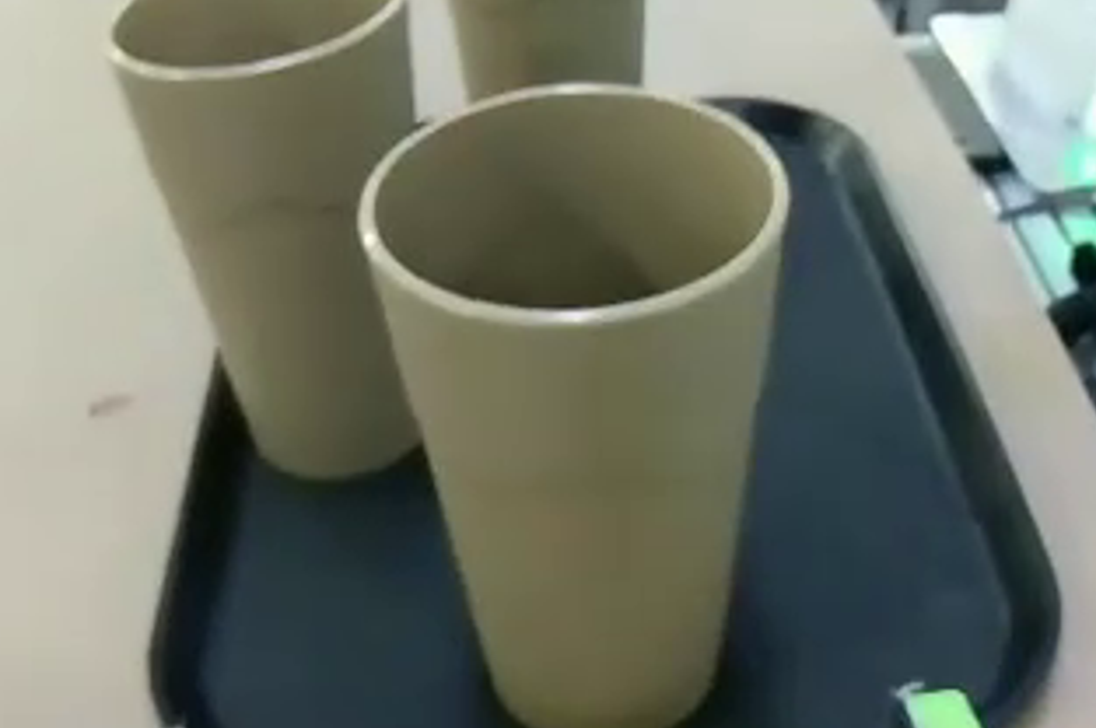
> To blur out the part of the black tray at 316,666 for privacy, which half of the image should I blur, right or left?
left
> When the black tray at 316,666 is dragged toward the photo's centre, which side of it trails, left or right?
left
